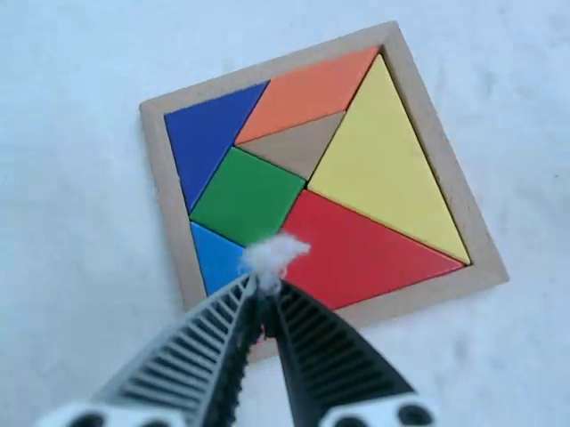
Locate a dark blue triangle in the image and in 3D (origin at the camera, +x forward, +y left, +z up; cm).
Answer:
(202, 132), at (17.5, 3.6, 3.6)

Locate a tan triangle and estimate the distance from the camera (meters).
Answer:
(294, 147), 0.169 meters

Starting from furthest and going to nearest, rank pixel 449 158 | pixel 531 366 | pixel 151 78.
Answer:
pixel 151 78, pixel 449 158, pixel 531 366

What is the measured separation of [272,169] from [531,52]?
12.3 cm

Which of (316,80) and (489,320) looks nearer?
(489,320)

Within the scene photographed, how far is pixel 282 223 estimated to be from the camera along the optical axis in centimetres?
16.1

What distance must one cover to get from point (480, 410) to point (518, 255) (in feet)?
0.190

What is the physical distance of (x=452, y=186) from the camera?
6.32 inches

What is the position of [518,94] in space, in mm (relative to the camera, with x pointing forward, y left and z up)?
(169, -98, 50)

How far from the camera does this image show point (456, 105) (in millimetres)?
170

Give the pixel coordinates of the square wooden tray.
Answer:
(154,159)

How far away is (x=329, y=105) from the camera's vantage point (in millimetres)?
172

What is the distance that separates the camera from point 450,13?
0.599 feet

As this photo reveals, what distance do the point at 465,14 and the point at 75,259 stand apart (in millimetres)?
202

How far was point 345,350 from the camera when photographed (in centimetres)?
9.4

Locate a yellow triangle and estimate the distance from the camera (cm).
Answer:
(383, 168), 16.4 cm

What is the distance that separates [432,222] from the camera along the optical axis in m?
0.157

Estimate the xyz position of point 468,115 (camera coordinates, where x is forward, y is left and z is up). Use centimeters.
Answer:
(16.9, -7.6, 4.2)

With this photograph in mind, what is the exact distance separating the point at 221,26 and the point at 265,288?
13.5cm

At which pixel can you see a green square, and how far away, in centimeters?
[247, 195], 16.5 centimeters

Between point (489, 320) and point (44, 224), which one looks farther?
point (44, 224)

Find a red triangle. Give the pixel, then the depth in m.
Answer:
[362, 254], 0.156 m

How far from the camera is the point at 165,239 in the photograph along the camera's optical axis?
16.8 centimetres
